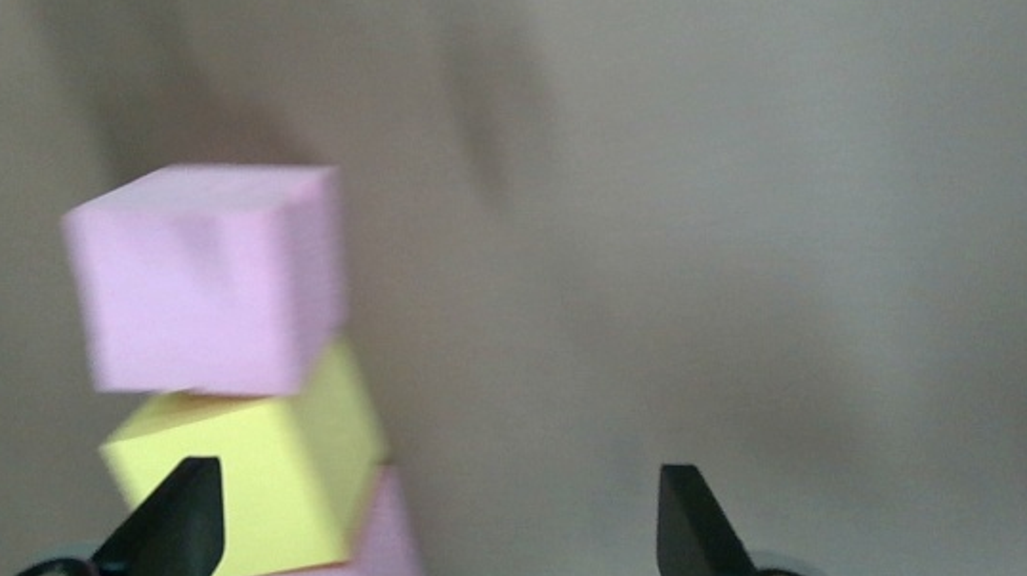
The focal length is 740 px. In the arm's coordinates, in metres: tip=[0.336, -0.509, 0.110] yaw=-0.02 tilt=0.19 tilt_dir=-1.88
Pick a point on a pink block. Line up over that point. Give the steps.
Pink block: at (205, 266)
Going straight down, the gripper lands at: (478, 303)
Error right in the picture ≈ -0.076 m
Error up in the picture ≈ 0.034 m
Picture right, in the arm's axes = (cos(yaw), sin(yaw)) = (cos(-0.02), sin(-0.02)) = (1.000, -0.020)
Picture up, in the arm's axes = (-sin(yaw), cos(yaw)) = (0.020, 1.000)
Move = error right * picture right + error up * picture up = -0.076 * (1.000, -0.020) + 0.034 * (0.020, 1.000) = (-0.075, 0.036) m
Goal = tip + move = (0.336, -0.509) + (-0.075, 0.036) = (0.261, -0.473) m
Length of the move = sqrt((-0.075)^2 + 0.036^2) = 0.083 m
Lined up already (within 0.02 m)? 0.083 >= 0.02, so no
